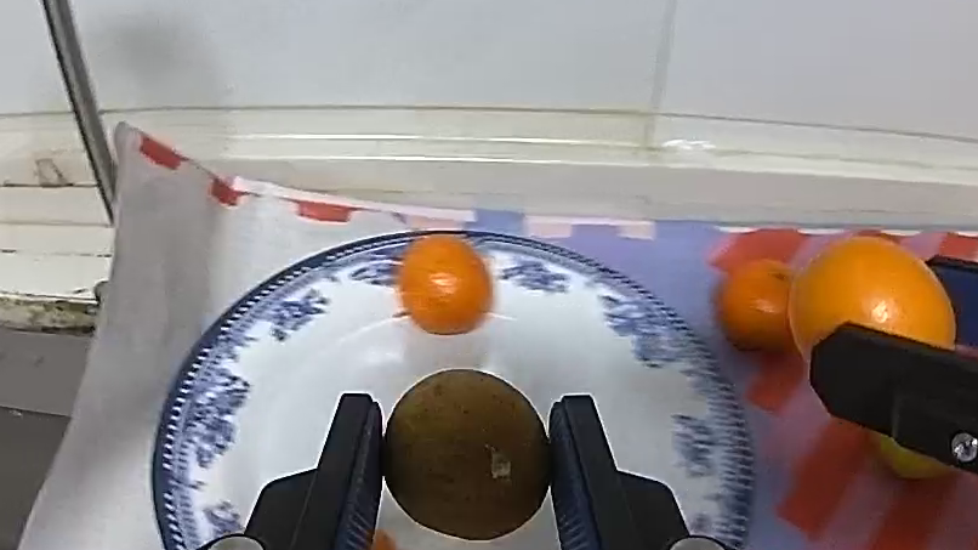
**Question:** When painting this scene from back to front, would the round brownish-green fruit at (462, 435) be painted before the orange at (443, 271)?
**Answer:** no

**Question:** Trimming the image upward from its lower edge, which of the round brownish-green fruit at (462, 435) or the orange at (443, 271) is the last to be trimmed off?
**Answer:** the orange

